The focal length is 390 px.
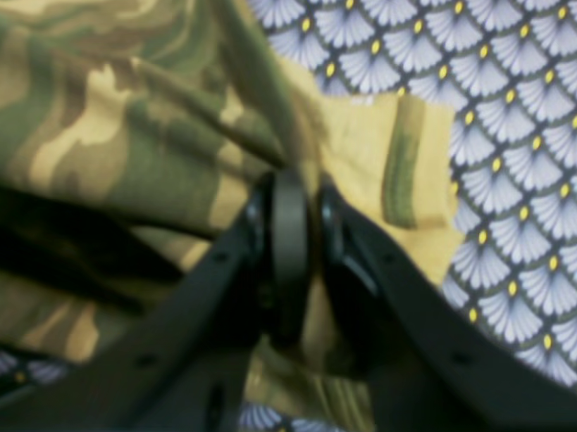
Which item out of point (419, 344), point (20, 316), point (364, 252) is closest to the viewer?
point (419, 344)

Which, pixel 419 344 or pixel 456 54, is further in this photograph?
pixel 456 54

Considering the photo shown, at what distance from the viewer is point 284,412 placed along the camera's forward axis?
166 millimetres

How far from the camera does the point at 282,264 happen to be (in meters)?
0.093

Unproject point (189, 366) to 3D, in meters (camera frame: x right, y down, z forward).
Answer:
(-0.015, 0.023, 0.060)

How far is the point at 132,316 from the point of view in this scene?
0.165m

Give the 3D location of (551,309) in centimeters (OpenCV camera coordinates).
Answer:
(13.6, 4.8, 19.0)

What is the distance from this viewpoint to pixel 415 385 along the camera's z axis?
62 mm

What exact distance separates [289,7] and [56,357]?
19.8 cm

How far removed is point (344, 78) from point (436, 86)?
51 millimetres

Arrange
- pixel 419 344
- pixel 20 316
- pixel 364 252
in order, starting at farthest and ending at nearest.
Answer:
pixel 20 316 → pixel 364 252 → pixel 419 344

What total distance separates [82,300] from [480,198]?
19.5 cm

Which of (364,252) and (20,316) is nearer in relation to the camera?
(364,252)

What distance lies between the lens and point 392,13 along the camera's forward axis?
0.211m

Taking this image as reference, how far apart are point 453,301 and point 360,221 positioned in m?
0.121

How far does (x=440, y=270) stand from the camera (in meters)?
0.186

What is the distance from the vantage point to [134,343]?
6.2cm

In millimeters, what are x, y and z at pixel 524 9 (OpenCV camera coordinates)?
(136, -119, 217)

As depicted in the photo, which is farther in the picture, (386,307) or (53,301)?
(53,301)

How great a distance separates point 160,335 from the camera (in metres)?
0.064

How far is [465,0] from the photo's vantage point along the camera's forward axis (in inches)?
8.49

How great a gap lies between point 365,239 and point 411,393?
0.114 feet

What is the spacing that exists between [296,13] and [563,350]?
22.3 centimetres
